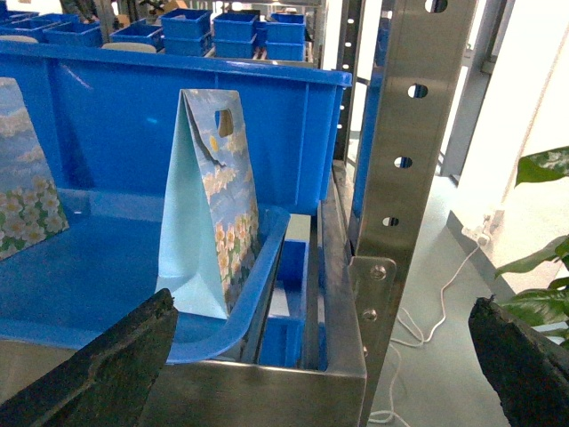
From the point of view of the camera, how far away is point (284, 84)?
0.38m

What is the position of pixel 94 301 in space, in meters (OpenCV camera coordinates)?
(-0.151, 0.060, 0.273)

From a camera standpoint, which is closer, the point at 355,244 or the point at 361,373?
the point at 361,373

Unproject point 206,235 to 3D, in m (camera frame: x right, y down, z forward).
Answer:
(-0.056, 0.009, 0.237)

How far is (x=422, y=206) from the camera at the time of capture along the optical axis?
26.8 centimetres

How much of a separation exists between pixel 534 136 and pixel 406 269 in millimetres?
1360

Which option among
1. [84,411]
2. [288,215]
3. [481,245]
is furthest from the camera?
[481,245]

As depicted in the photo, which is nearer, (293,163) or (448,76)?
(448,76)

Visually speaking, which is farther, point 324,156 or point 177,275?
point 324,156

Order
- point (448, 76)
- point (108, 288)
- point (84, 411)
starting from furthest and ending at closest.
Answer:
point (108, 288)
point (448, 76)
point (84, 411)

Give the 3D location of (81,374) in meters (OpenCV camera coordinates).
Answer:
(-0.039, 0.028, 0.066)

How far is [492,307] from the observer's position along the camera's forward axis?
0.298 ft

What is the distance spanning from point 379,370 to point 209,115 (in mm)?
284

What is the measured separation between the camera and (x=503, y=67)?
60.67 inches

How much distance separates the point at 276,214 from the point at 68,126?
0.864 ft

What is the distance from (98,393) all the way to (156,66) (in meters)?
0.38

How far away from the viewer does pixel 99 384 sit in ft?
0.22

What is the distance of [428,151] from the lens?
9.67 inches

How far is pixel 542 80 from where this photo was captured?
1287 mm

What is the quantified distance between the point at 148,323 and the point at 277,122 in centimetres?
34.0

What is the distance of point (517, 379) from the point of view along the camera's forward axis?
0.261 feet

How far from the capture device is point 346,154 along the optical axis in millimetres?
857

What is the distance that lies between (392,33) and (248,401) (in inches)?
8.99
